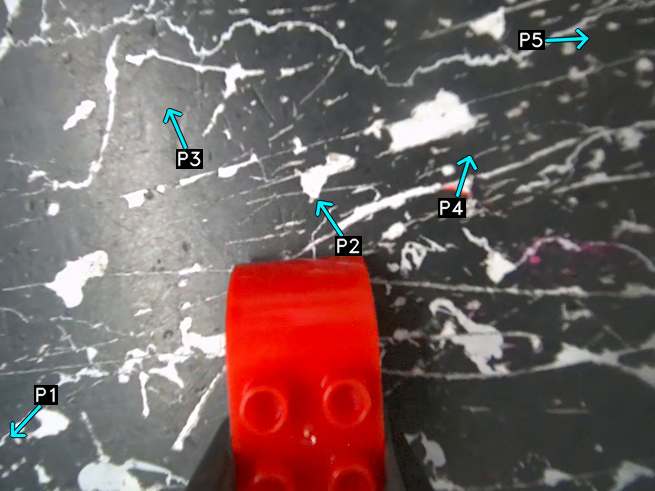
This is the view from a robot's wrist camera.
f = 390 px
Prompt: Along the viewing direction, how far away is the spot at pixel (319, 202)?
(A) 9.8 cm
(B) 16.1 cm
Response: (A) 9.8 cm

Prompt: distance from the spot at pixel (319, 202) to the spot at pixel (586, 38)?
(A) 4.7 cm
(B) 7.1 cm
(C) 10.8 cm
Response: (B) 7.1 cm

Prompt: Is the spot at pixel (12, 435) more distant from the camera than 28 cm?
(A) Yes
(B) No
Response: (B) No

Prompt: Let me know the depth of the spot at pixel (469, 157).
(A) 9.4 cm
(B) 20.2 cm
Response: (A) 9.4 cm

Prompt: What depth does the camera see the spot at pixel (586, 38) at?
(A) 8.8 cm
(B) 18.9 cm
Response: (A) 8.8 cm

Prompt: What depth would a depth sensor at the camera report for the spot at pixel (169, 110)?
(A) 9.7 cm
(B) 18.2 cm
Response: (A) 9.7 cm

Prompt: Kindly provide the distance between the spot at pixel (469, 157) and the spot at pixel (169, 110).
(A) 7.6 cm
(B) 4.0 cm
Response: (A) 7.6 cm

